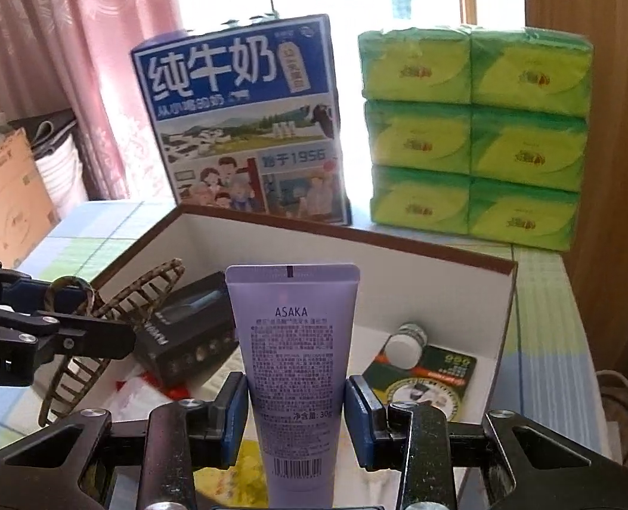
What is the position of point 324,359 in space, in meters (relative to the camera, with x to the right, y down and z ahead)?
(0.003, 0.028, 0.116)

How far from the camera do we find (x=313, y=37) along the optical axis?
1.480 ft

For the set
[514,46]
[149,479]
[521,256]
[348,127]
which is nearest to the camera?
[149,479]

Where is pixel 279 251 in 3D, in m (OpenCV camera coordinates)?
(-0.034, -0.004, 0.440)

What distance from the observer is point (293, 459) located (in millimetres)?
128

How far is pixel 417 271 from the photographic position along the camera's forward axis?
14.75 inches

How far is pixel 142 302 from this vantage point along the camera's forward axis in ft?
0.710

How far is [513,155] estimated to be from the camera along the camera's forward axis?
462mm

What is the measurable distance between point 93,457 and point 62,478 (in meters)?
0.012

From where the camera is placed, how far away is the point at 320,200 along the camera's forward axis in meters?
0.578

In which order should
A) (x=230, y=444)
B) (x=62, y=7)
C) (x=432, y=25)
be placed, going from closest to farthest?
(x=230, y=444)
(x=432, y=25)
(x=62, y=7)

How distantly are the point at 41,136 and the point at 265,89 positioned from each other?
50.34 inches

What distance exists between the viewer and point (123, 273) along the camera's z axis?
408mm

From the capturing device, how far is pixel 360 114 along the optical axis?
542 mm

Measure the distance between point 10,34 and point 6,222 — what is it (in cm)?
92.4

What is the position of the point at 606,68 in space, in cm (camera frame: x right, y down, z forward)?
(38.8, -25.1, 46.2)

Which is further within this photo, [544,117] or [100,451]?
[544,117]

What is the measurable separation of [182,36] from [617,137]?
588 mm

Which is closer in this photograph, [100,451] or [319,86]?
[100,451]

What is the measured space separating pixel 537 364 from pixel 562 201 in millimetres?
197

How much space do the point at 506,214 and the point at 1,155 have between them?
137.8 centimetres

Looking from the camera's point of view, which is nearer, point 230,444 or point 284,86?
point 230,444

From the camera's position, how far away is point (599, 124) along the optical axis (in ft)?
1.675
